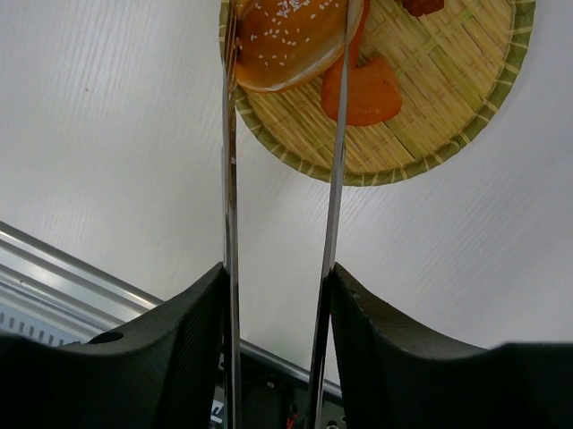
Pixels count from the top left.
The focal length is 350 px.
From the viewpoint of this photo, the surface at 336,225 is 27 cm away.
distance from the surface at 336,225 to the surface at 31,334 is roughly 35 cm
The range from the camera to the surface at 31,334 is 38 cm.
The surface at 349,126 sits 23 cm from the camera.
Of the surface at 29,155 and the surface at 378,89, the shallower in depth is the surface at 378,89.
